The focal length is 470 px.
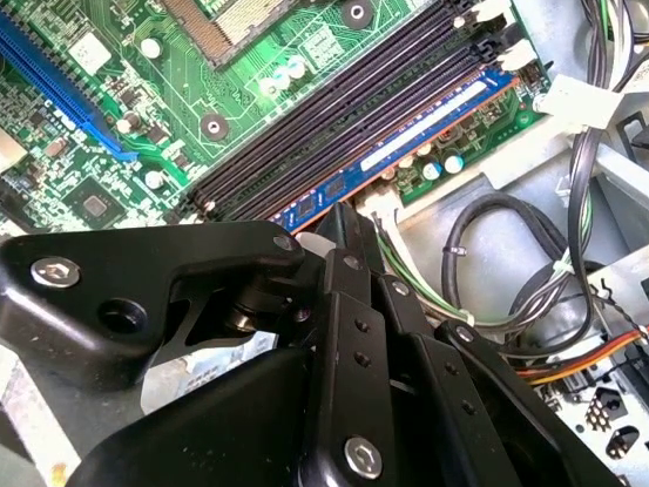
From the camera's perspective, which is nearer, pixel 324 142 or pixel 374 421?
pixel 374 421

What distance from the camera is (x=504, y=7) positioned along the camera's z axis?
15.9 centimetres

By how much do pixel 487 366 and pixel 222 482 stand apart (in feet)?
0.23

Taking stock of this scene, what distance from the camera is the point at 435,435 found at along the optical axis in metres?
0.08

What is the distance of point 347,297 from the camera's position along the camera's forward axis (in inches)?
4.01

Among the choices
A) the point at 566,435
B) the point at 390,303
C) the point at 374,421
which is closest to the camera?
the point at 374,421

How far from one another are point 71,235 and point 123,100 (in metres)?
0.14

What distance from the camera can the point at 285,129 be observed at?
0.20 metres

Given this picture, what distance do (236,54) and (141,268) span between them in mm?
131

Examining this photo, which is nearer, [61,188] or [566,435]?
[566,435]

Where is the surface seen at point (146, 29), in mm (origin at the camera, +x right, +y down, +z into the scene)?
(-70, -84, 181)

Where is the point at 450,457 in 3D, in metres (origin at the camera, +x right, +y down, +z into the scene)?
(0.020, 0.034, 0.073)

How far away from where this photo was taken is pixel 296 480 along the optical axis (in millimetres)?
64

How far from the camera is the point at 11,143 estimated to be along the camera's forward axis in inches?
7.87

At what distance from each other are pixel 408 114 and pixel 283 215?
0.07m

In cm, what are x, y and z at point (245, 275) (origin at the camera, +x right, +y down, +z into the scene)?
(-1.7, 0.7, 10.2)

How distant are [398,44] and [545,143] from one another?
0.08 meters

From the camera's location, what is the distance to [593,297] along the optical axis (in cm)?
18.9

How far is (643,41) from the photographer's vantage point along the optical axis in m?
0.17

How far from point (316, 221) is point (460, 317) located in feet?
0.23

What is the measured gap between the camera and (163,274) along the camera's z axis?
8.2 centimetres

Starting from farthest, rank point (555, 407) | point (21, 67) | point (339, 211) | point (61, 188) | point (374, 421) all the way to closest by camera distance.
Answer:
1. point (555, 407)
2. point (61, 188)
3. point (21, 67)
4. point (339, 211)
5. point (374, 421)

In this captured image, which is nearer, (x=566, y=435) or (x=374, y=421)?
(x=374, y=421)
